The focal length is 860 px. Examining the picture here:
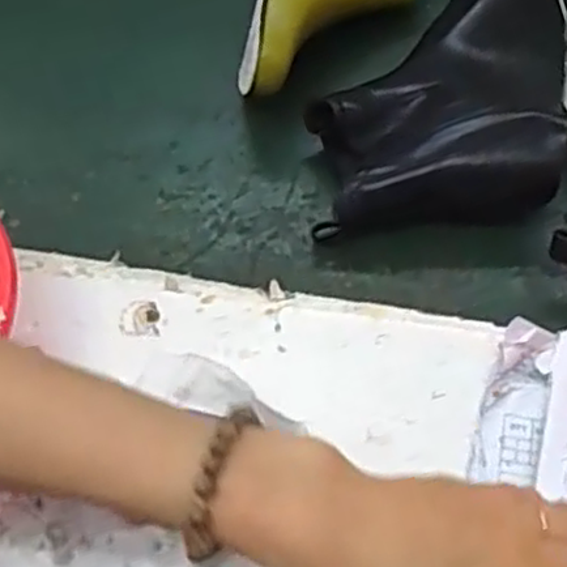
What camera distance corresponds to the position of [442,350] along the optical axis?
499mm

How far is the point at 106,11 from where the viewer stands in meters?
0.789

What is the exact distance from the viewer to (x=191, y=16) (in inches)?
30.13

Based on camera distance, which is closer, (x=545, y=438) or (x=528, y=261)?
(x=545, y=438)

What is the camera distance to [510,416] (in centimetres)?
47.6

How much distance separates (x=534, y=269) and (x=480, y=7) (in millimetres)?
214

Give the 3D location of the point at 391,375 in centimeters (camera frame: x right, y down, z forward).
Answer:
(6.2, 5.1, 49.5)

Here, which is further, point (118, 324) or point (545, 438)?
point (118, 324)

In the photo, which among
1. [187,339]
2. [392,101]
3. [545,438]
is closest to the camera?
[545,438]

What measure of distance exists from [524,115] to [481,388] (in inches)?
7.34

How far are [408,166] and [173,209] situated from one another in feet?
0.548

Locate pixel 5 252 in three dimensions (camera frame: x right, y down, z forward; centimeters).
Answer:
(-14.9, -1.8, 47.7)

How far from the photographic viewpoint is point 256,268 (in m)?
0.576

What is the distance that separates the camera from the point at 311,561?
332mm

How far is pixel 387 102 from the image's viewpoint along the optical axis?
59.8 cm

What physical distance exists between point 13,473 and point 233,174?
33.4 centimetres

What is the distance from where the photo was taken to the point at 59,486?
323mm

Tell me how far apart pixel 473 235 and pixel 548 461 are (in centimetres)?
17.2

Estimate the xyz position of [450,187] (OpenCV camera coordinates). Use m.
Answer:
(0.111, -0.064, 0.565)

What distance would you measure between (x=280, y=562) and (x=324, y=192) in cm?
32.2

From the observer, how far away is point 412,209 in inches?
22.51

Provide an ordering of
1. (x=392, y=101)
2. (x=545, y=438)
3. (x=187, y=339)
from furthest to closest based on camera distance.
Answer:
(x=392, y=101), (x=187, y=339), (x=545, y=438)
